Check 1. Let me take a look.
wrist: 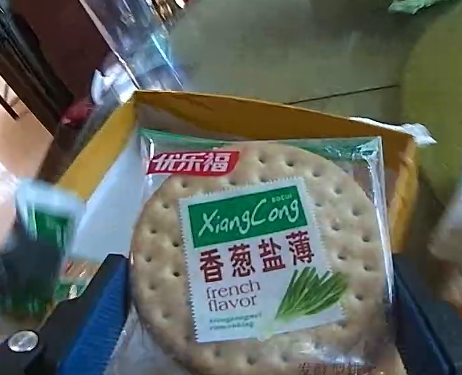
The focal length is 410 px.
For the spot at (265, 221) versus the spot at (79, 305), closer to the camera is the spot at (79, 305).
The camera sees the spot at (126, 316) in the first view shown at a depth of 105 millimetres.
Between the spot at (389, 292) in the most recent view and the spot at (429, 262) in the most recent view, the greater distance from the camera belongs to the spot at (429, 262) in the most recent view.
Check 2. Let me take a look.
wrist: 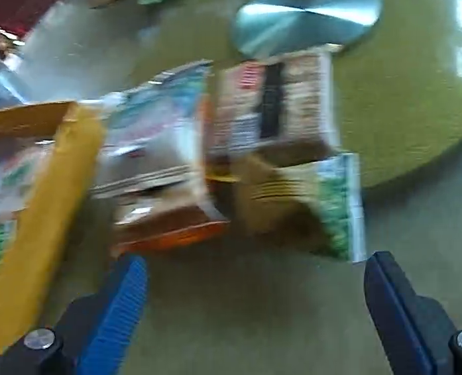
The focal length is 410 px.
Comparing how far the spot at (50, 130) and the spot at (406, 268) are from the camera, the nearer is the spot at (406, 268).
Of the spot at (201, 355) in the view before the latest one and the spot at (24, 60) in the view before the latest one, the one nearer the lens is the spot at (201, 355) in the view before the latest one.
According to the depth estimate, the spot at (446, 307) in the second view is 168 millimetres from the camera.
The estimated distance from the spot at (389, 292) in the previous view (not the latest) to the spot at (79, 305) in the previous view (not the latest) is 77 millimetres.
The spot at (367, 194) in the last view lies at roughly 216 millimetres from the camera.
